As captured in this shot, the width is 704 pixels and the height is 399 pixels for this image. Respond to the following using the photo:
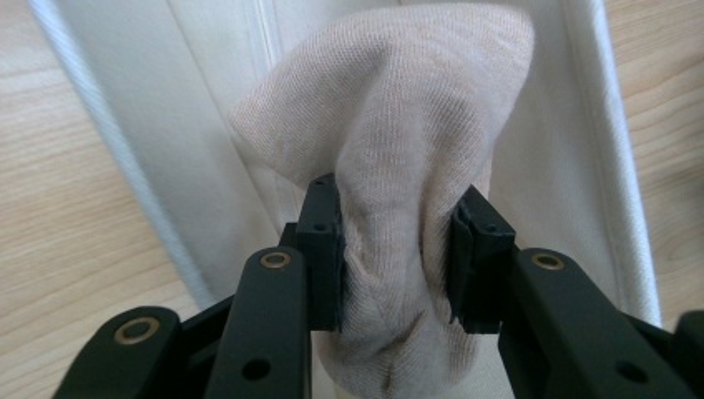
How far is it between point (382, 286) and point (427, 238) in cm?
1.7

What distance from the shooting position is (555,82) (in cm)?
9.8

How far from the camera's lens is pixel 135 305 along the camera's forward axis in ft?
0.555

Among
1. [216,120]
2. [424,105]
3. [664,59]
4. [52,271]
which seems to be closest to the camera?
[424,105]

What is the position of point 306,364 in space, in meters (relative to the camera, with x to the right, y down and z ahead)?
(-0.007, 0.024, 0.052)

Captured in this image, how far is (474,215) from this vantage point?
0.283 ft

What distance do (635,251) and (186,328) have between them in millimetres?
111

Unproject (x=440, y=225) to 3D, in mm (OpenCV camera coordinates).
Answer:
(23, 6, 92)

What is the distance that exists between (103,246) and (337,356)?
129 mm

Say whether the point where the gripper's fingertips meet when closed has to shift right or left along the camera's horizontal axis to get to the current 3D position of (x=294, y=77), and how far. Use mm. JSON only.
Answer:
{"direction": "left", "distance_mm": 25}

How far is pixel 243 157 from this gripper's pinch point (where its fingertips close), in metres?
0.070

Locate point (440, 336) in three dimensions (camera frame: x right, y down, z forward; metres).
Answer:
(0.024, 0.037, 0.097)

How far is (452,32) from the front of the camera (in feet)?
0.288

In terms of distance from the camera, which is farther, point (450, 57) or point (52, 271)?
point (52, 271)

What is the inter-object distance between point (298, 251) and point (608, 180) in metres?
0.081

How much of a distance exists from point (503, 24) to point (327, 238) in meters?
0.069

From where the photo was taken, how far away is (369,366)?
0.095 meters

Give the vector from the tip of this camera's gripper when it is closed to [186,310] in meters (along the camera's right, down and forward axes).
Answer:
(-0.090, 0.046, 0.061)

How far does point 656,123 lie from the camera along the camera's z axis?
21.3 cm

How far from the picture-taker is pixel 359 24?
0.283 feet

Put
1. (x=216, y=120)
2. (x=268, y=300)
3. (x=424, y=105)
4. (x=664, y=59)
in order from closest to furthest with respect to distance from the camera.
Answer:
(x=268, y=300) → (x=424, y=105) → (x=216, y=120) → (x=664, y=59)

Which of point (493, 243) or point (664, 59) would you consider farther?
point (664, 59)

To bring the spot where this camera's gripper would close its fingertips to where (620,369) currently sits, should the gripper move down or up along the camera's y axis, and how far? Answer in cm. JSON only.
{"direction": "down", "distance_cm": 1.6}

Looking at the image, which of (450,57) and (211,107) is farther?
(211,107)

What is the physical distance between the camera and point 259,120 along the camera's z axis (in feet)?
0.335

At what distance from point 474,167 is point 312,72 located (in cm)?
4.7

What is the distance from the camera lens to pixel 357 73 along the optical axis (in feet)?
0.294
